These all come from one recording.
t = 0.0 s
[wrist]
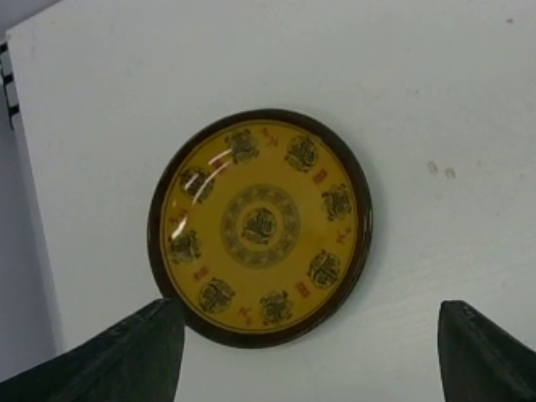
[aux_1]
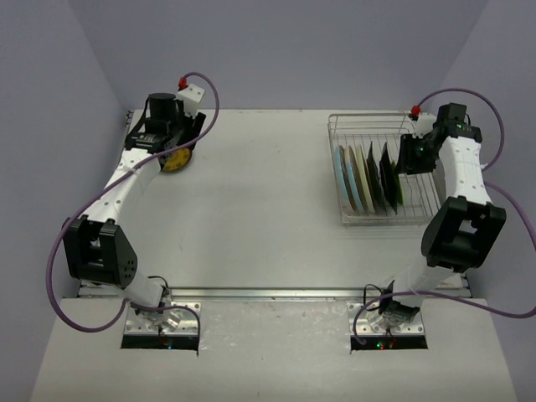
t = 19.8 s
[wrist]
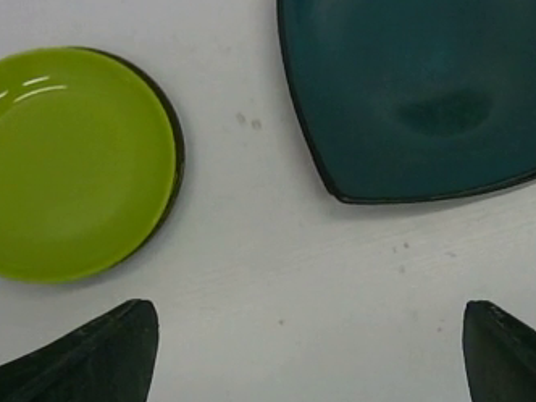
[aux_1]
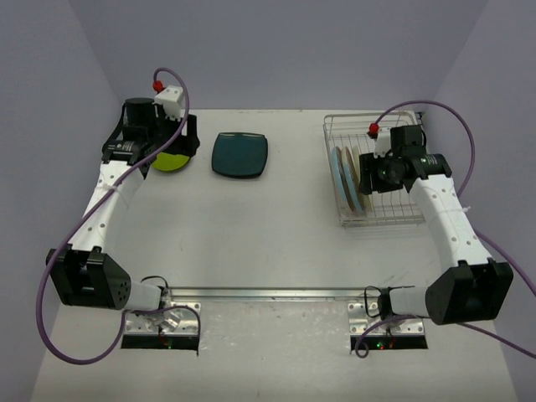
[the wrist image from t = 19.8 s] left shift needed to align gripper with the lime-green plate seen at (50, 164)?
Yes
